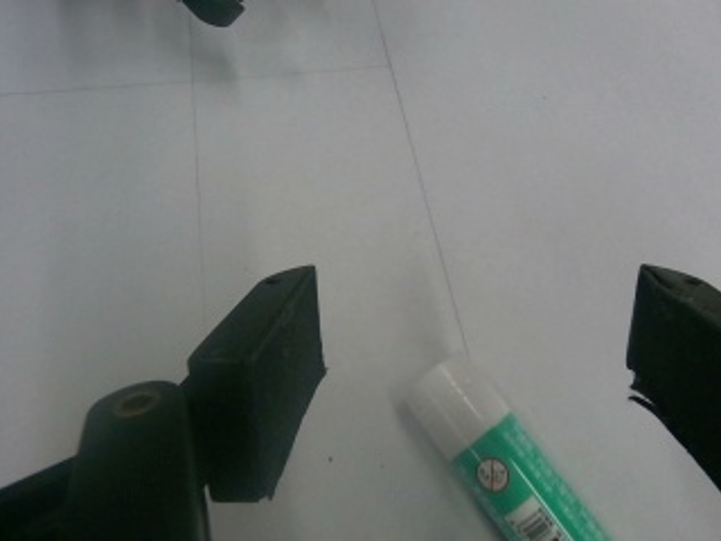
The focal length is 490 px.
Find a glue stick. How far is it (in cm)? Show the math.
Position in the image: (508, 463)
Edge pixels: (472, 493), (536, 443)
Size in the image = sqrt((536 - 472)^2 + (493 - 443)^2) = 81 px
Real size ≈ 2.4 cm
Depth = focal length * real size / size in the image = 490 * 2.4 / 81 = 14.5 cm
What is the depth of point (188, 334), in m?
0.17
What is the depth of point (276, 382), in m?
0.08
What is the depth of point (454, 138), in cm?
22.5
